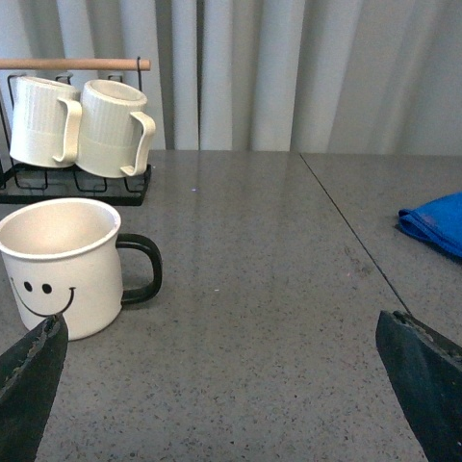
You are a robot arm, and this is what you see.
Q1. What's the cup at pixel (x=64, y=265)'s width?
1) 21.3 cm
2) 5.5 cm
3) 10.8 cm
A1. 3

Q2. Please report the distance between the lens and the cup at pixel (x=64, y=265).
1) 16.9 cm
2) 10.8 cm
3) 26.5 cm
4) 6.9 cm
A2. 3

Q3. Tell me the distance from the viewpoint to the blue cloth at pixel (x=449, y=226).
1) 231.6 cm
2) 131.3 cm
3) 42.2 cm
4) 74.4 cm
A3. 3

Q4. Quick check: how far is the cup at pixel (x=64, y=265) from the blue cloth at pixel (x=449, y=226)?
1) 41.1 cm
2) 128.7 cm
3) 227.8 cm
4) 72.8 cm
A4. 1

